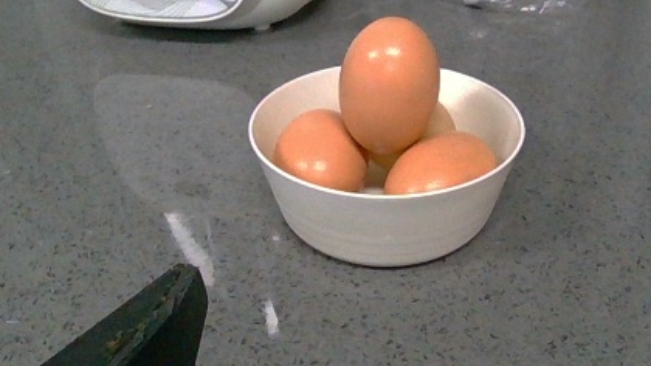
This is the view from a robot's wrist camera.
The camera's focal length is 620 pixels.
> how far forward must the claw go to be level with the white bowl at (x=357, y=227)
4.5 inches
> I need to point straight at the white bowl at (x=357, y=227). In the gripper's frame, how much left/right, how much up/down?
left: 0.9 inches / down: 3.0 inches
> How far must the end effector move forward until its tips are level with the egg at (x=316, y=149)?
6.1 inches
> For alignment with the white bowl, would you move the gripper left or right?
left
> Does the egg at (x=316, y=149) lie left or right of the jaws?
left
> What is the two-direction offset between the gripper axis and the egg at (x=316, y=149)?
left: 1.7 inches / down: 2.6 inches
